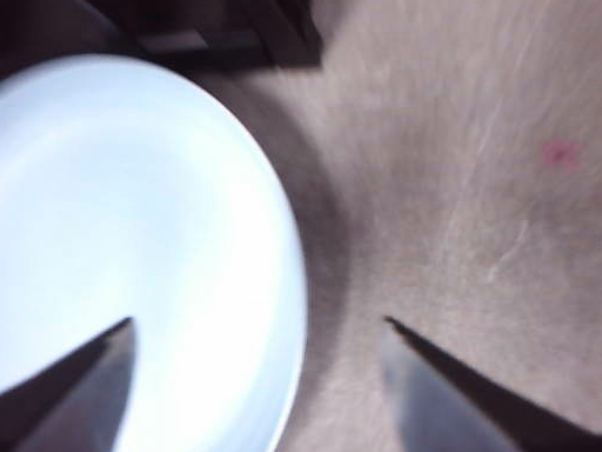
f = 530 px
How far do I shift left or right to line up with the blue plate at pixel (98, 265) (meters)? -> left: 0.074 metres
Could you estimate how far the blue plate at pixel (98, 265) is from the camera (meters)? -> 0.244 metres
